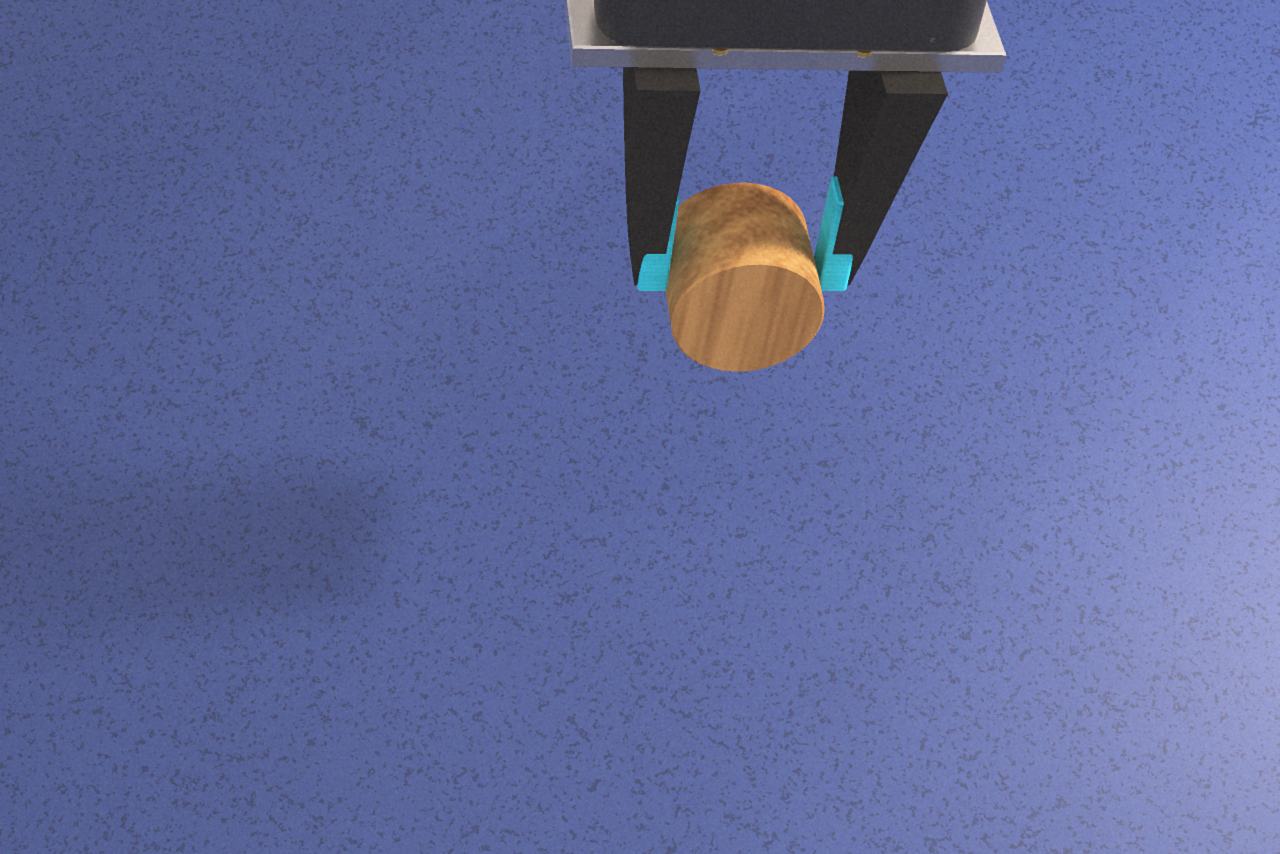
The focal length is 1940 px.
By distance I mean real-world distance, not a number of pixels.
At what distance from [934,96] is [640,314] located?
0.659ft

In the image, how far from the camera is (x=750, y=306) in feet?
1.654

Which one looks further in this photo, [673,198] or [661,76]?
[673,198]

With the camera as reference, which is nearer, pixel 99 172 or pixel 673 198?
pixel 673 198

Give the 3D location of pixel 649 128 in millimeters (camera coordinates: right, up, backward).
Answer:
(2, 70, -457)

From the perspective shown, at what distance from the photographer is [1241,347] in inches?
25.09

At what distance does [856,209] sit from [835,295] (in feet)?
0.501

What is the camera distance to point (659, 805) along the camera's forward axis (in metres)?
0.557

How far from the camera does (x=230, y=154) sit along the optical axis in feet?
2.189

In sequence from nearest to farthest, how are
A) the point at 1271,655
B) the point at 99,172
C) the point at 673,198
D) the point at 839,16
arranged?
the point at 839,16 < the point at 673,198 < the point at 1271,655 < the point at 99,172

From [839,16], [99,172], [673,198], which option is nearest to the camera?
[839,16]

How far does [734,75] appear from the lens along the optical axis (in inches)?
27.13

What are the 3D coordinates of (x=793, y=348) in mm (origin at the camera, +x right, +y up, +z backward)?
(41, 21, -517)

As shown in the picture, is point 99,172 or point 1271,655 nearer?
point 1271,655

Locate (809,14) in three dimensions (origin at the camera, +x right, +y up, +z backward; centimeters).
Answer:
(3.8, 9.4, -44.1)

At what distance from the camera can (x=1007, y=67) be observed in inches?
27.30

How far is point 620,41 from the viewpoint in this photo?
1.453ft

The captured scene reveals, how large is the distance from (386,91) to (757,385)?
17.4 cm

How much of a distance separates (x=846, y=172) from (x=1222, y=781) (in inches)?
8.52

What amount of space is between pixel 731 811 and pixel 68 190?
1.011 feet

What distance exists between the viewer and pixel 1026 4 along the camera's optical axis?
0.708m

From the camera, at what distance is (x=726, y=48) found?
1.466ft

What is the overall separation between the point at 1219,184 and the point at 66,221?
1.289 feet
